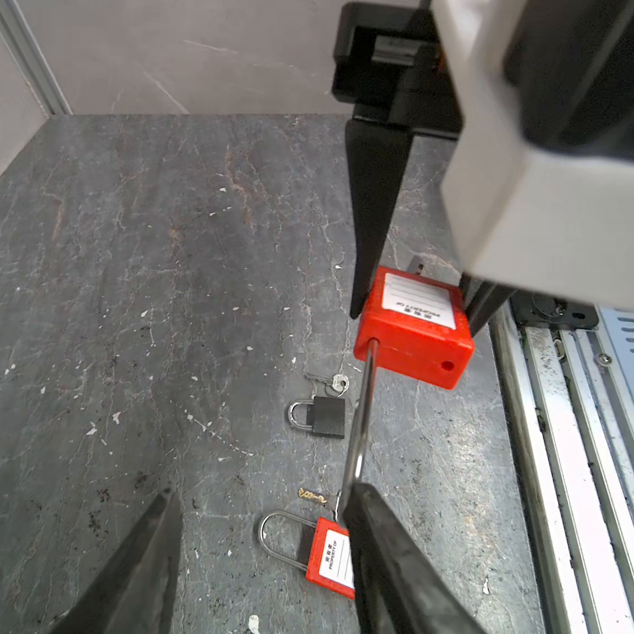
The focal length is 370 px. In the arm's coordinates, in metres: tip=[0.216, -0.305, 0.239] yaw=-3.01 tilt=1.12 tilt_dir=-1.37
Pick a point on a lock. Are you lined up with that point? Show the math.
Lock: pixel (329, 568)
Where the gripper would land if lowered straight down: (305, 572)
Gap right in the image ≈ 0.017 m
Gap up in the image ≈ 0.002 m
Image right, in the arm's axes = (cos(yaw), sin(yaw)) = (cos(-3.01), sin(-3.01)) = (-0.991, -0.131)
Image up, in the arm's axes = (-sin(yaw), cos(yaw)) = (0.131, -0.991)
Move = gap right × image right + gap up × image up = 0.017 × (-0.991, -0.131) + 0.002 × (0.131, -0.991) = (-0.017, -0.004) m
New position = tip + move = (0.216, -0.305) + (-0.017, -0.004) = (0.199, -0.309) m
Length of the move = √((-0.017)² + (-0.004)²) = 0.017 m
Lined up (within 0.02 m)? 0.017 < 0.02, so yes
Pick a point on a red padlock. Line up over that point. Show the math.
Red padlock: pixel (413, 316)
Where the gripper would land if lowered straight down: (305, 572)
Gap right in the image ≈ 0.057 m
Gap up in the image ≈ 0.062 m
Image right, in the arm's axes = (cos(yaw), sin(yaw)) = (cos(-3.01), sin(-3.01)) = (-0.991, -0.131)
Image up, in the arm's axes = (-sin(yaw), cos(yaw)) = (0.131, -0.991)
Move = gap right × image right + gap up × image up = 0.057 × (-0.991, -0.131) + 0.062 × (0.131, -0.991) = (-0.048, -0.069) m
New position = tip + move = (0.216, -0.305) + (-0.048, -0.069) = (0.168, -0.374) m
Length of the move = √((-0.048)² + (-0.069)²) = 0.084 m
Lined up already (within 0.02 m)? 0.084 ≥ 0.02, so no
